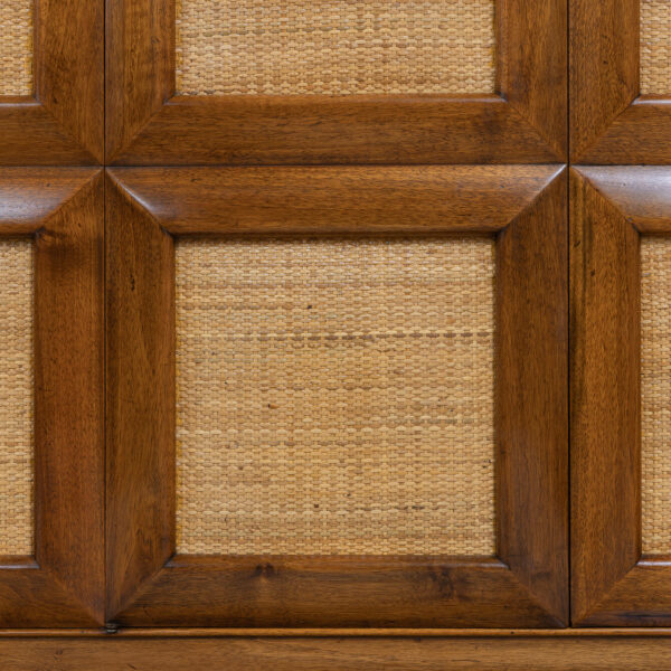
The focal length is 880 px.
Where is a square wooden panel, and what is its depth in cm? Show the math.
Position in the image: (385, 390)
Edge pixels: (110, 182), (566, 612)
Apparent size = √((566 − 110)² + (612 − 182)²) = 627 px
True size ≈ 39.3 cm
Depth = focal length × true size ÷ apparent size = 880 × 39.3 ÷ 627 = 55.2 cm
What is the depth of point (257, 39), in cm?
55.5
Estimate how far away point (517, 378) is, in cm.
54.8
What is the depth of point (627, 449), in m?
0.546
